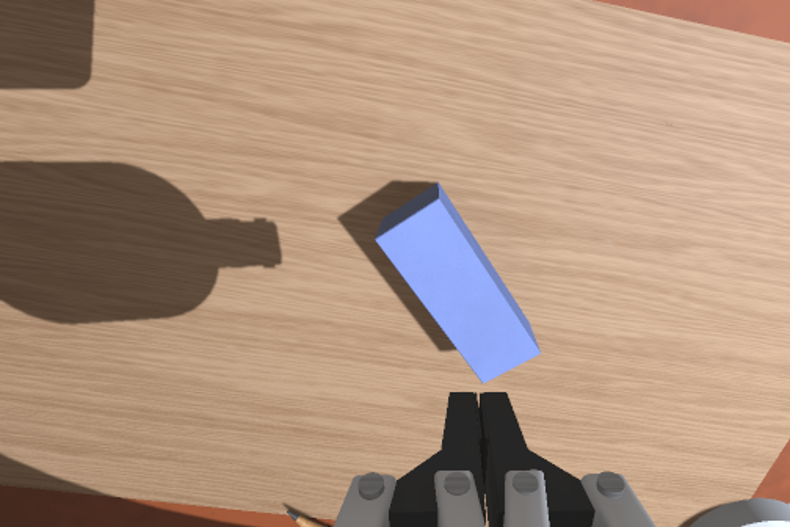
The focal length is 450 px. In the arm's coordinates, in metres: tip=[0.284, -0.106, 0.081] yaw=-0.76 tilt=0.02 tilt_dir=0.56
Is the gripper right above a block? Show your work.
Block: at (456, 283)
Spot straight below the gripper: (458, 265)
Offset right in the picture ~ -0.001 m
Offset up in the picture ~ -0.008 m
Picture right, in the arm's axes = (cos(yaw), sin(yaw)) = (cos(-0.76), sin(-0.76)) = (0.725, -0.689)
Picture up, in the arm's axes = (-sin(yaw), cos(yaw)) = (0.689, 0.725)
Move = offset right * picture right + offset up * picture up = -0.001 * (0.725, -0.689) + (-0.008) * (0.689, 0.725) = (-0.006, -0.005) m
New position = tip + move = (0.284, -0.106) + (-0.006, -0.005) = (0.278, -0.111) m
Distance to move = sqrt((-0.006)**2 + (-0.005)**2) = 0.008 m
Lined up (within 0.02 m)? 0.008 < 0.02, so yes
